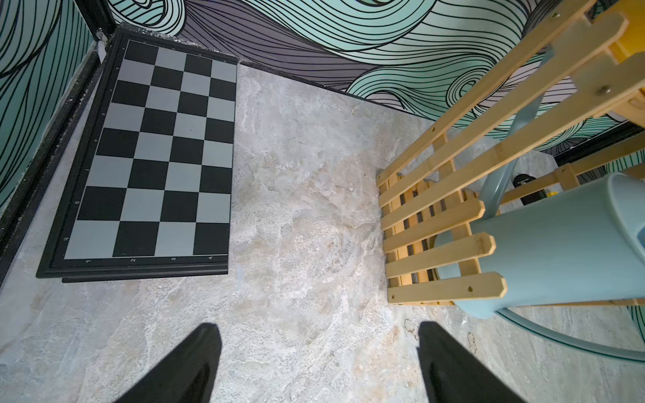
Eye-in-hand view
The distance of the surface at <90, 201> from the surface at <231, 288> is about 16.9 cm.
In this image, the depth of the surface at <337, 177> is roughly 39.5 cm.
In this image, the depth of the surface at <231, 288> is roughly 28.0 cm.
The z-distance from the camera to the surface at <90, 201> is 23.3 cm.
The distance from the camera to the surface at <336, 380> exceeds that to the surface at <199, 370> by 20.4 cm.
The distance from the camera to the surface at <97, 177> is 24.3 cm.
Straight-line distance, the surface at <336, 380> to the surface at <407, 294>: 13.7 cm.
